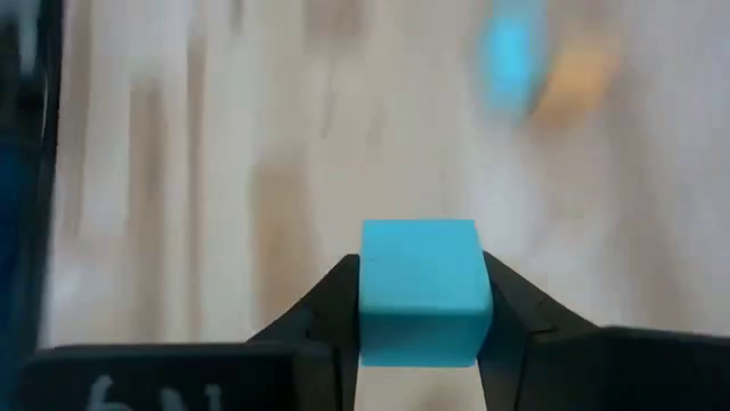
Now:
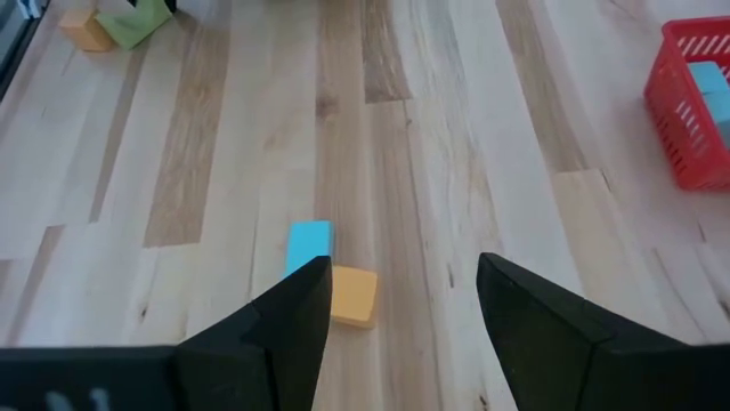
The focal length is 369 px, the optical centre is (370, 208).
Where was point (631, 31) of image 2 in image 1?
out of view
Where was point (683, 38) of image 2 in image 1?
out of view
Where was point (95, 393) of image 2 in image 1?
on the gripper
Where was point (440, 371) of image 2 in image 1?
[663, 140]
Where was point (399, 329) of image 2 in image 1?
[615, 104]
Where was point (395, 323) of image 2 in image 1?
[609, 100]
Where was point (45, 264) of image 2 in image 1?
[199, 70]
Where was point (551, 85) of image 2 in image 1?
out of view
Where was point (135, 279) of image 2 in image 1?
[310, 77]
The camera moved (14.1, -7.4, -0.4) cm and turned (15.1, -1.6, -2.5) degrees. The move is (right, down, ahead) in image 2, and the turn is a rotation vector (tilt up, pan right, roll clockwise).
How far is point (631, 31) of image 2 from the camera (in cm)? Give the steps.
Match in image 1: out of view, so can't triangulate
Estimated depth ≈ 31.8 cm
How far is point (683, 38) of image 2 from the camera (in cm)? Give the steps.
Match in image 1: out of view, so can't triangulate
Estimated depth ≈ 24.9 cm
